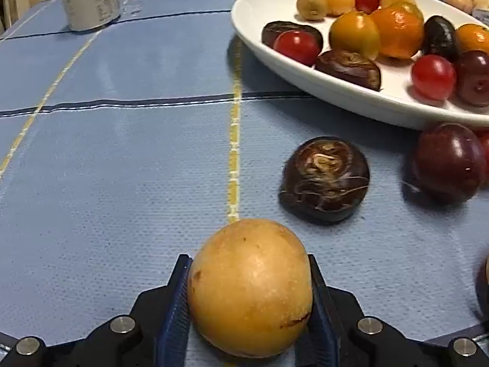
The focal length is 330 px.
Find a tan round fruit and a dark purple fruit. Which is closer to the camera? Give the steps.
Tan round fruit: pixel (250, 297), depth ≈ 8.5 cm
Dark purple fruit: pixel (326, 175), depth ≈ 13.7 cm
Depths: 8.5 < 13.7
Closer to the camera: tan round fruit
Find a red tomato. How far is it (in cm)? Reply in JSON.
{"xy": [297, 45], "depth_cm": 18.5}
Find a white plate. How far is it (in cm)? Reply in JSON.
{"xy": [271, 2], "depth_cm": 26.8}
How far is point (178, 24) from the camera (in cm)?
29.9
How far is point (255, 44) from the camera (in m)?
0.182
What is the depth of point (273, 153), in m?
0.175
